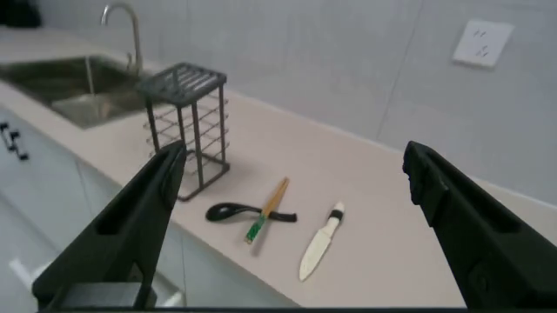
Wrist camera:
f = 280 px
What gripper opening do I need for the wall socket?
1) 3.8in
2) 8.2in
1)
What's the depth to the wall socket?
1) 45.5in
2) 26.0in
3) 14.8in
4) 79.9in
2)
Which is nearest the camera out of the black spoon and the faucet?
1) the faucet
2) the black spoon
2)
